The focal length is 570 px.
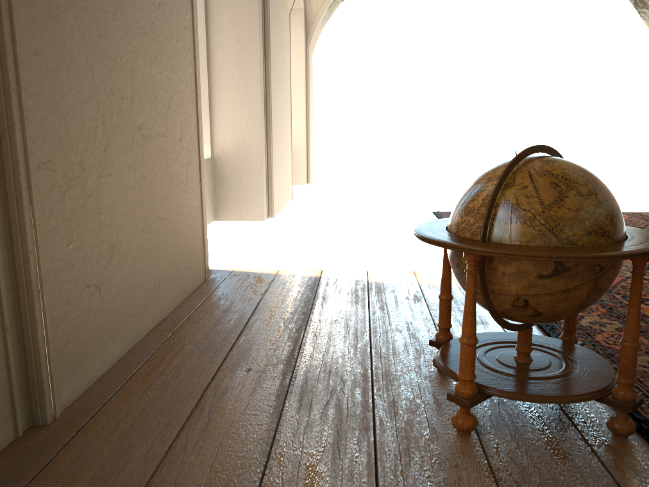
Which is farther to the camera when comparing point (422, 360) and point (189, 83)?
point (189, 83)

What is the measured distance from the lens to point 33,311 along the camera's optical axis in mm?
2884

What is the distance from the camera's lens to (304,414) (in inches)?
122

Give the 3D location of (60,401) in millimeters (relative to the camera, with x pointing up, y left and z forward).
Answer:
(-871, 1457, 3126)

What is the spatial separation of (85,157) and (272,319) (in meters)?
2.00

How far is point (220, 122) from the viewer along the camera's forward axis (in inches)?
395

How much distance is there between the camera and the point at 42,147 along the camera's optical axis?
2.95 metres

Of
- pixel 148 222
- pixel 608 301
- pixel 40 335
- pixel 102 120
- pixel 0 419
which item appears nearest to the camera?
pixel 0 419

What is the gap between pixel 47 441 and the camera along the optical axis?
2829mm

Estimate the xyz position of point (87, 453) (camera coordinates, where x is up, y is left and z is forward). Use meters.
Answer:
(-1.01, 1.14, 2.72)

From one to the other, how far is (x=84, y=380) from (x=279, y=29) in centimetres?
949

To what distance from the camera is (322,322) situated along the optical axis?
464 cm

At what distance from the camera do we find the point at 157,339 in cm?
426

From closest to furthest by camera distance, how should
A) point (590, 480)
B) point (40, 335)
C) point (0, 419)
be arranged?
point (590, 480), point (0, 419), point (40, 335)

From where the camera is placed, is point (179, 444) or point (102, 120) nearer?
point (179, 444)

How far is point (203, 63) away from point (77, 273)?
7.27m

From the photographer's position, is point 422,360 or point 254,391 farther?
point 422,360

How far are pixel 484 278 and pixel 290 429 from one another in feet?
4.13

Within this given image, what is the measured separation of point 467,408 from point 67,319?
87.9 inches

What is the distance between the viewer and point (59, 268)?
3.12 meters

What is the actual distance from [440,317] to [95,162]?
2.37m

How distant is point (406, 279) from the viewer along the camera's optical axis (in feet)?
19.9

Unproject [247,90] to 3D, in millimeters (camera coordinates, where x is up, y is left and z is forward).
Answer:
(2643, 1327, 9912)
